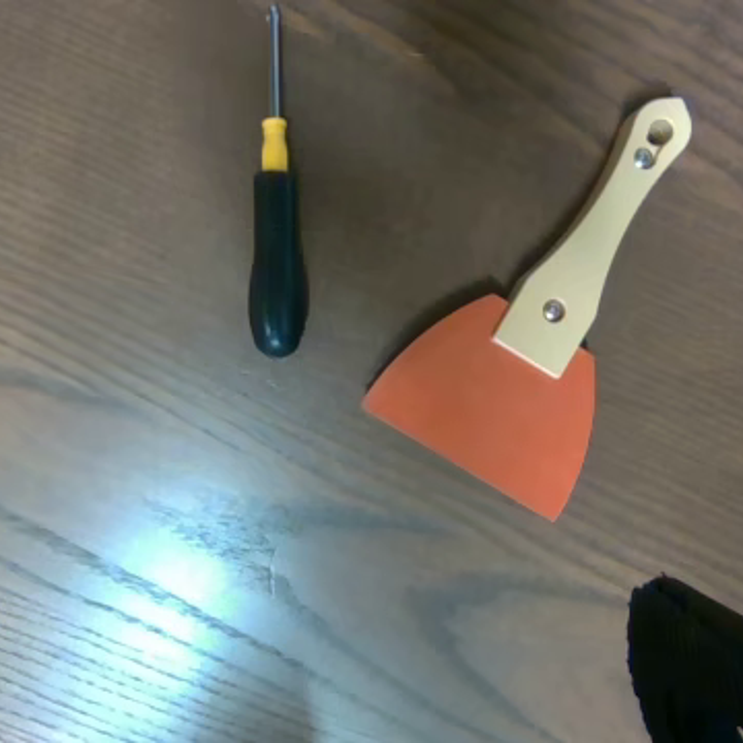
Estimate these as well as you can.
Input: On which side should I place a label so it sits over the beige handle, right or left?
A) left
B) right
Output: B
Input: If the wrist camera were remounted upside down, on which side of the gripper would the orange scraper show up in its photos, right or left?
A) left
B) right
Output: A
Input: If this photo were printed as a transparency, would the orange scraper appear on the left or right when viewed face-down?
A) left
B) right
Output: A
